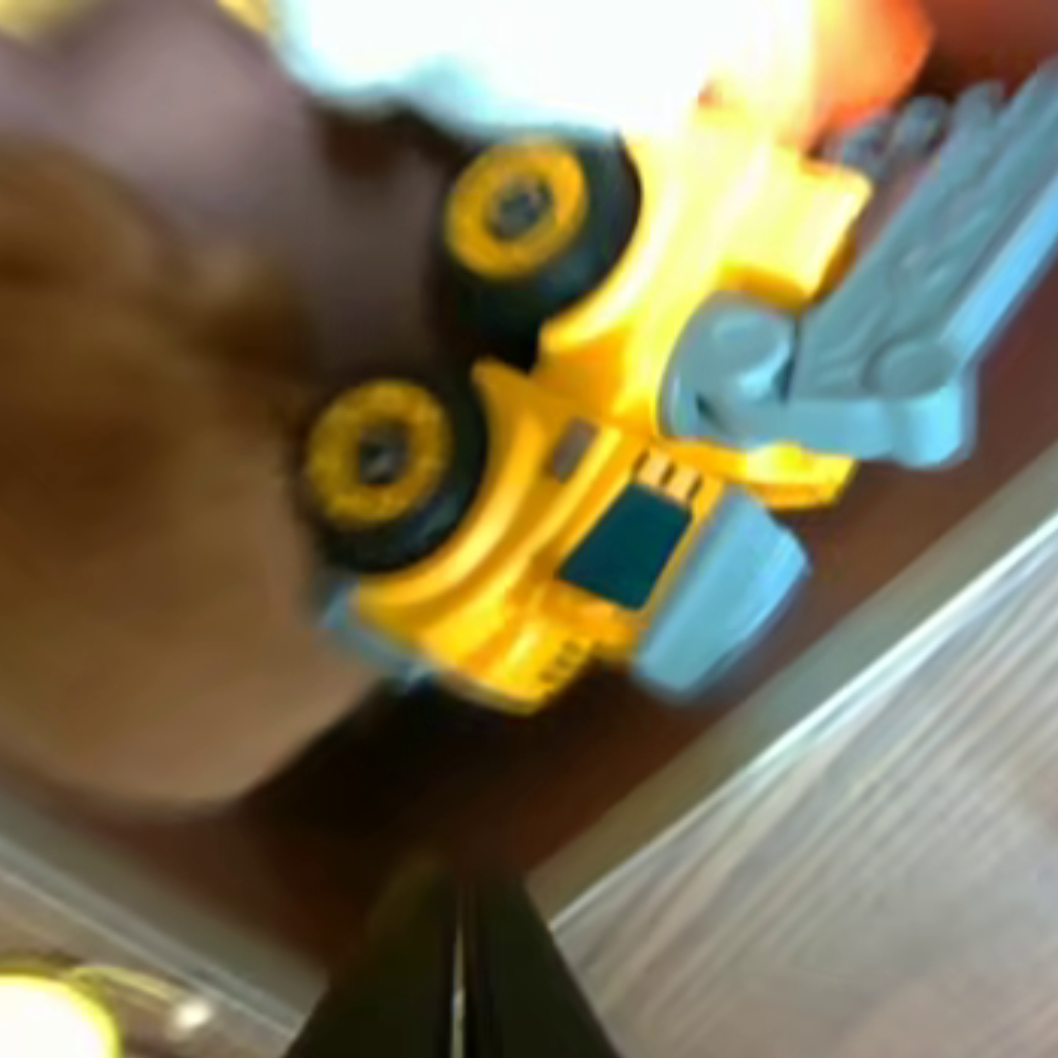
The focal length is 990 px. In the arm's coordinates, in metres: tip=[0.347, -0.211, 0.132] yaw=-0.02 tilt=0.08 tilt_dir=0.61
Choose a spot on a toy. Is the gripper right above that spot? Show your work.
Toy: pixel (539, 500)
Spot straight below the gripper: (432, 623)
Gap right in the picture: about 0.016 m
Gap up in the picture: about 0.019 m
Picture right, in the arm's axes = (cos(yaw), sin(yaw)) = (cos(-0.02), sin(-0.02)) = (1.000, -0.020)
Picture up, in the arm's axes = (-sin(yaw), cos(yaw)) = (0.020, 1.000)
Move = gap right * picture right + gap up * picture up = 0.016 * (1.000, -0.020) + 0.019 * (0.020, 1.000) = (0.016, 0.019) m
Goal = tip + move = (0.347, -0.211) + (0.016, 0.019) = (0.363, -0.192) m
Length of the move = sqrt(0.016^2 + 0.019^2) = 0.025 m
Lined up (within 0.02 m)? 0.025 >= 0.02, so no
